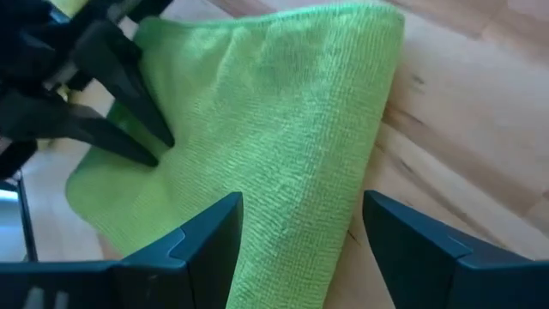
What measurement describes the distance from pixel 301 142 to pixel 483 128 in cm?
6.9

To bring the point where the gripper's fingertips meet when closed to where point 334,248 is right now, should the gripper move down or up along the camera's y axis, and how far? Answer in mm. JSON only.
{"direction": "down", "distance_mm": 21}

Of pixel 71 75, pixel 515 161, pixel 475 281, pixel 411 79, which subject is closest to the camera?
pixel 475 281

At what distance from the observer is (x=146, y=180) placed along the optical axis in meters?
0.189

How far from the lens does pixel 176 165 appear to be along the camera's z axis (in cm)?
17.8

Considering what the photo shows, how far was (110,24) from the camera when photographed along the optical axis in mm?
166

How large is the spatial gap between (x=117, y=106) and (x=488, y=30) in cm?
21.4

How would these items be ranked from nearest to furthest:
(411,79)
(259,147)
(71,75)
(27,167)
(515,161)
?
(515,161) < (411,79) < (259,147) < (71,75) < (27,167)

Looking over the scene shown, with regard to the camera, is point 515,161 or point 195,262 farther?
point 515,161

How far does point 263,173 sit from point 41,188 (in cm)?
34.7

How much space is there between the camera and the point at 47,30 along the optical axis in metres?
0.158

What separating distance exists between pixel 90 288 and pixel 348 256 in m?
0.105

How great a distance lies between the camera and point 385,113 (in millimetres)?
124

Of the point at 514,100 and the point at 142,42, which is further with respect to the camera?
the point at 142,42

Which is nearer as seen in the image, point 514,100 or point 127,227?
point 514,100

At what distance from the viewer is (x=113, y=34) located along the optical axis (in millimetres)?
168

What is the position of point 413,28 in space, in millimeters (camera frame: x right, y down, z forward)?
(61, -57, 123)

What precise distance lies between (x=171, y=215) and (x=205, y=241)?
0.391 ft

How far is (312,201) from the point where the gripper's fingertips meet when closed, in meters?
0.008

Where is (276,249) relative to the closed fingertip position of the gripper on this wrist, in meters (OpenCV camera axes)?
(-0.010, 0.022, 0.012)

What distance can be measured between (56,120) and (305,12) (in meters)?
0.156

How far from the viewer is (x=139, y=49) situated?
0.186 meters

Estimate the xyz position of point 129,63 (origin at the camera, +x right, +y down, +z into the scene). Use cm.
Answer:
(-9.4, -5.9, 17.7)

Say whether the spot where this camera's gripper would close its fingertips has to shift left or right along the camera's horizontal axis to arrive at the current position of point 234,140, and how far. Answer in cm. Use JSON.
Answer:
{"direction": "left", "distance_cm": 3.4}

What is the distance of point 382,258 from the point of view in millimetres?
90

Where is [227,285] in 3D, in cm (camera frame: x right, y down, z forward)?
(-1.5, 4.0, 8.6)

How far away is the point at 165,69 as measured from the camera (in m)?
0.182
